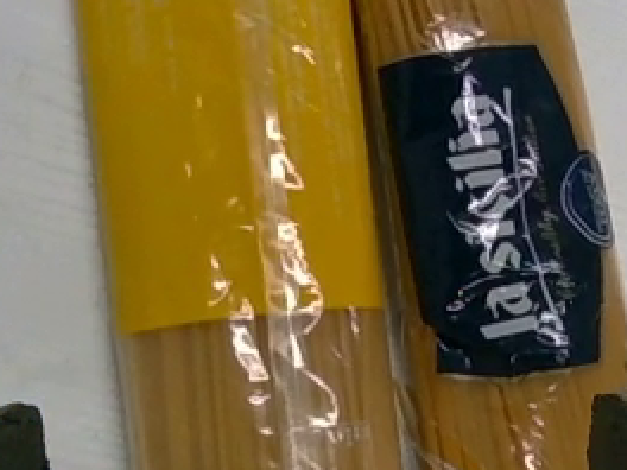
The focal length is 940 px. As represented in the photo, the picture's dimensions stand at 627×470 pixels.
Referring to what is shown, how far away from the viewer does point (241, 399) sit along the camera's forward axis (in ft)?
0.84

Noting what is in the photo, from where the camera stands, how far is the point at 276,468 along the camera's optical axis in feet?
0.83

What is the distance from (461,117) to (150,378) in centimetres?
12.0

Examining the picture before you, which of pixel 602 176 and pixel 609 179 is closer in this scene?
pixel 602 176

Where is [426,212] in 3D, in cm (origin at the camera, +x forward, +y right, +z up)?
(28.2, 3.4, 0.6)

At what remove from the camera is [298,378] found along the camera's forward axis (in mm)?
260

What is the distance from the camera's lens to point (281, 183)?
0.27 metres

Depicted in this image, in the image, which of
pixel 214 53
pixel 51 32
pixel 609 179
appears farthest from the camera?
pixel 609 179

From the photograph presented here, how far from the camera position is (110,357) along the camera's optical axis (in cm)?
28.3

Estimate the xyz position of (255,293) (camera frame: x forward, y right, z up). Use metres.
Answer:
(0.263, -0.016, -0.017)

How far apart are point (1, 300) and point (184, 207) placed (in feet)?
0.21

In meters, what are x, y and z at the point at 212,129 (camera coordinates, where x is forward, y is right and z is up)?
(0.272, -0.029, 0.030)

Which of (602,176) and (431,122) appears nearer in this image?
(431,122)

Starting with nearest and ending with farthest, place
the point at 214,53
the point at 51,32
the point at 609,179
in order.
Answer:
the point at 214,53 → the point at 51,32 → the point at 609,179

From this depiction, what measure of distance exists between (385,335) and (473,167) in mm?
57

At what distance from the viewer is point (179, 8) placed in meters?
0.28

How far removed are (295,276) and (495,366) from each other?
0.217 feet

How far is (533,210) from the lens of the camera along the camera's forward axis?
0.28m

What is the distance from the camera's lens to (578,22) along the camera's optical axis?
1.113 feet

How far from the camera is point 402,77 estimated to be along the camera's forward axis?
28.9 centimetres

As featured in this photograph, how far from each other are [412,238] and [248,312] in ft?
0.19

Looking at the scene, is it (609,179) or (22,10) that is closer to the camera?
(22,10)

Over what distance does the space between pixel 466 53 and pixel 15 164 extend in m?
0.14
